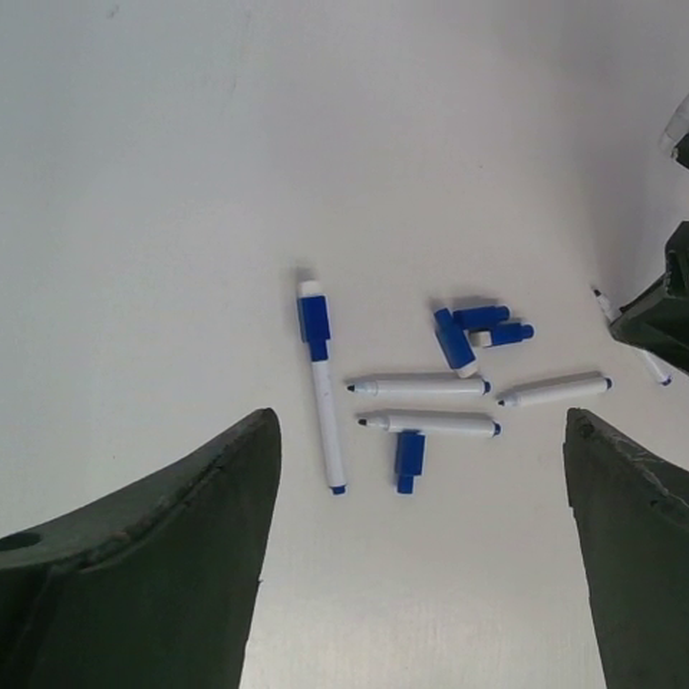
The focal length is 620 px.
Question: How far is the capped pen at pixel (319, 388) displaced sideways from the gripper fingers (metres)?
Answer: Left: 0.055 metres.

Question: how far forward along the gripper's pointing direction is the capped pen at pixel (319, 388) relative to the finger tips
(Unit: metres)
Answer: 0.108 metres.

